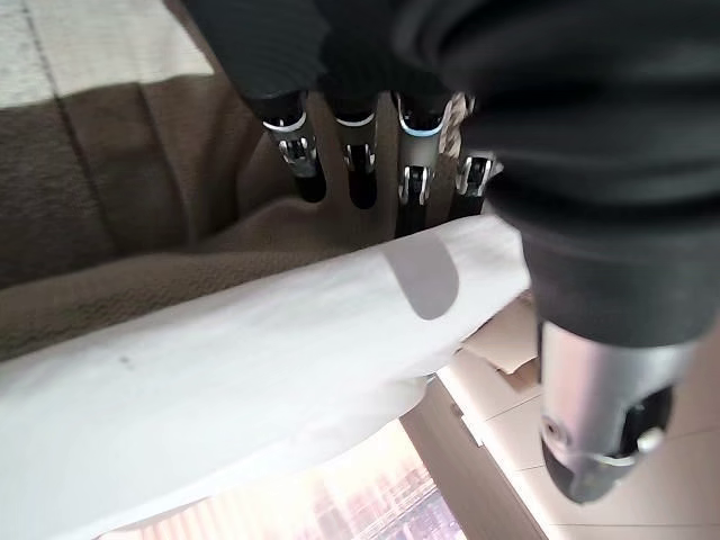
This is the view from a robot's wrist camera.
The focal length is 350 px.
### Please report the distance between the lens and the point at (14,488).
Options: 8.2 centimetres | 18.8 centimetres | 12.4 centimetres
12.4 centimetres

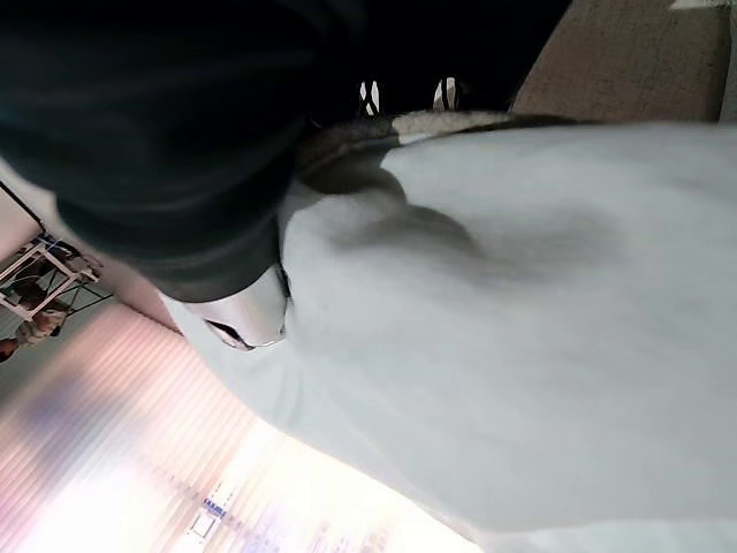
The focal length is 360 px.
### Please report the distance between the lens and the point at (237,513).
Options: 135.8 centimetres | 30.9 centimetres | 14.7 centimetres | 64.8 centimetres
135.8 centimetres

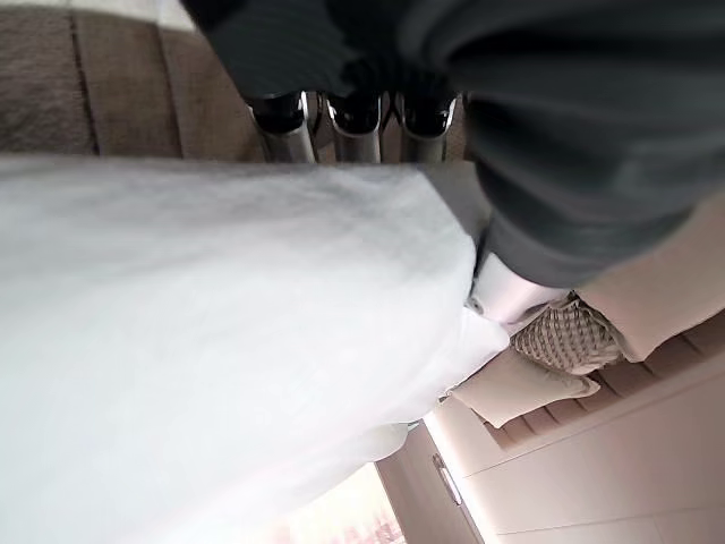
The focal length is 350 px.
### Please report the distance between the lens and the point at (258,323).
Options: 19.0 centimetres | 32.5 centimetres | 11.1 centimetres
11.1 centimetres

